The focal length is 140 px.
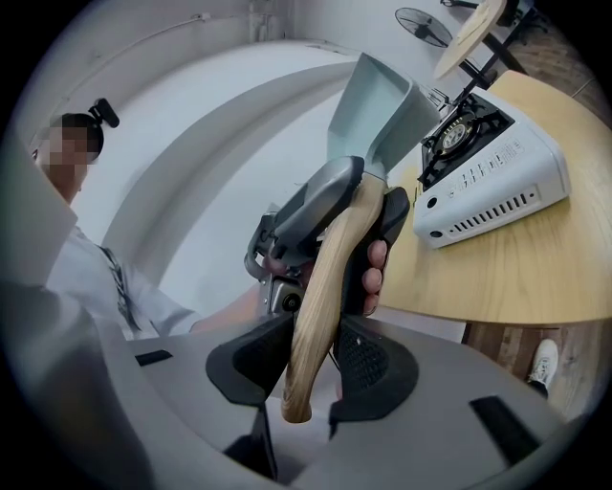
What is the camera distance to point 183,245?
0.356 metres

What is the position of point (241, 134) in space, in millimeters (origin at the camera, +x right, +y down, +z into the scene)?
(-294, -464, 492)

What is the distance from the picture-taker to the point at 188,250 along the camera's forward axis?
0.356 meters

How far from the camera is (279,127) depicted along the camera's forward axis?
53.9cm

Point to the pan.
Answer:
[374,104]

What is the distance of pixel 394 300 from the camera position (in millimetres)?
382

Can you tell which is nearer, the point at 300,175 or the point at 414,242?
the point at 414,242

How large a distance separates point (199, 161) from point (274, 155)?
27.9cm

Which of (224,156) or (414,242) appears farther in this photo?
(224,156)

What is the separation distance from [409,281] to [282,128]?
76.2cm

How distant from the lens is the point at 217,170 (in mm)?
435

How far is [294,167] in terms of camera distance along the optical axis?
1.606ft

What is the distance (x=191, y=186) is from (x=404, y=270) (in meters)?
0.754

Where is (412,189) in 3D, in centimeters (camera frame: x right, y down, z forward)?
(37.6, -20.0, 45.3)

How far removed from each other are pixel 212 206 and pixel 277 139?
377mm

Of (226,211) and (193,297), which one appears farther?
(226,211)

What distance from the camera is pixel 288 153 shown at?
0.503 m

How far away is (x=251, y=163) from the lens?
1.526 feet

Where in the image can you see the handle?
(325,286)
